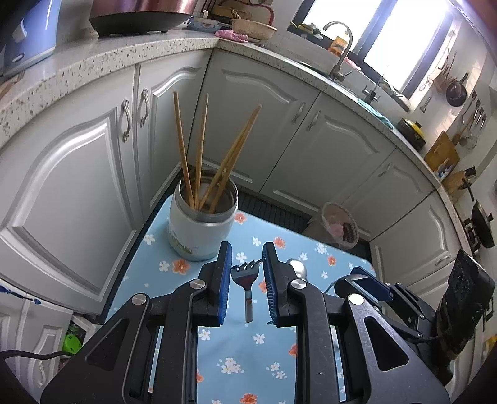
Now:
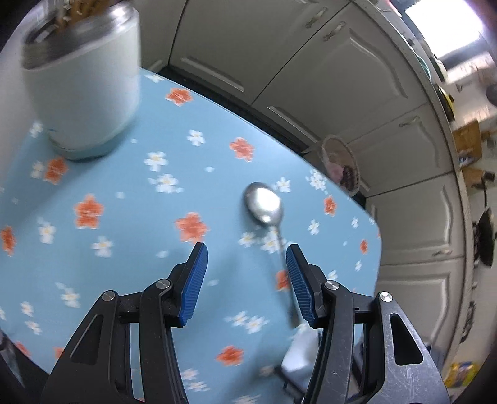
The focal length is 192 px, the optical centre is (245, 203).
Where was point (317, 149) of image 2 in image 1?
[318, 218]
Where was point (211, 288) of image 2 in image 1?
hidden
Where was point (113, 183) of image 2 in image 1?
hidden
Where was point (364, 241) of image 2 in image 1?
hidden
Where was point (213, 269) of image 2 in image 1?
hidden
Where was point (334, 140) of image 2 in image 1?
[330, 205]
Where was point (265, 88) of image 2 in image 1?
[269, 177]
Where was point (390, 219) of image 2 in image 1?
[394, 252]
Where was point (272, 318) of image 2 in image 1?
hidden
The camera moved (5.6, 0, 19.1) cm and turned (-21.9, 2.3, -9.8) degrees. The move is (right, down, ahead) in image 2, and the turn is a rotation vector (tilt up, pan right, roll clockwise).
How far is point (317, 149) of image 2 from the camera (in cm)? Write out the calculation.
Match in image 1: (318, 218)
Lens distortion: too large to triangulate
Depth ≈ 69.2 cm
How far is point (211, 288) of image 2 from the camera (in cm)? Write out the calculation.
Match in image 1: hidden, so can't triangulate
Depth ≈ 16.3 cm
